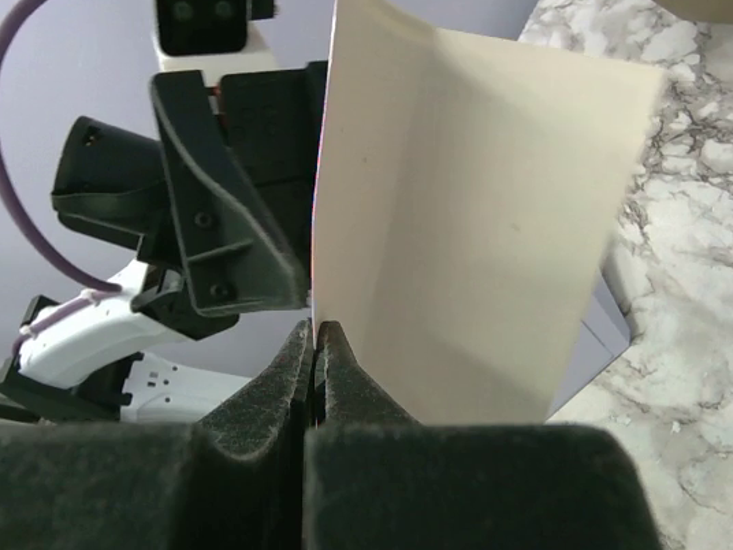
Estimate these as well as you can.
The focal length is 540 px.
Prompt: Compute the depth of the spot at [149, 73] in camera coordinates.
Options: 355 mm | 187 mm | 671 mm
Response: 671 mm

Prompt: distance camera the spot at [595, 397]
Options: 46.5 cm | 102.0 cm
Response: 46.5 cm

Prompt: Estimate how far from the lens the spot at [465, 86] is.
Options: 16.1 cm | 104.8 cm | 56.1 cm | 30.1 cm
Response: 16.1 cm

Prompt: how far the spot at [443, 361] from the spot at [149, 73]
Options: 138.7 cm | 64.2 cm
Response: 64.2 cm

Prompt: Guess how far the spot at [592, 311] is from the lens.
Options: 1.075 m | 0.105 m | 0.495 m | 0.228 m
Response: 0.495 m

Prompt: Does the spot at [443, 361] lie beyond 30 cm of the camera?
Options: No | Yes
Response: No

